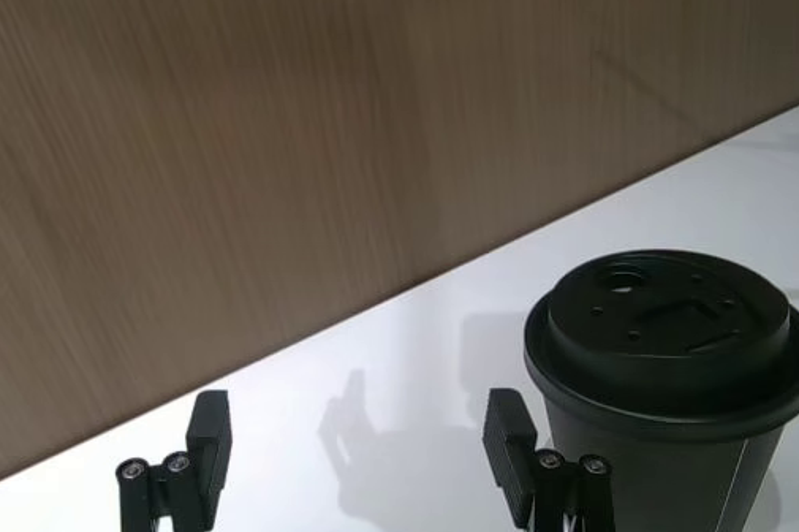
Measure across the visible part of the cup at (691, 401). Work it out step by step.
Actual size ≈ 9.7 cm
Opposite edges: (606, 255), (752, 503)
Size in the image = sqrt((752 - 606)^2 + (503 - 255)^2) = 288 px
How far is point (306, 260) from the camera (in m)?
0.408
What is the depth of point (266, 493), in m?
0.317
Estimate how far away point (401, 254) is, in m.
0.442
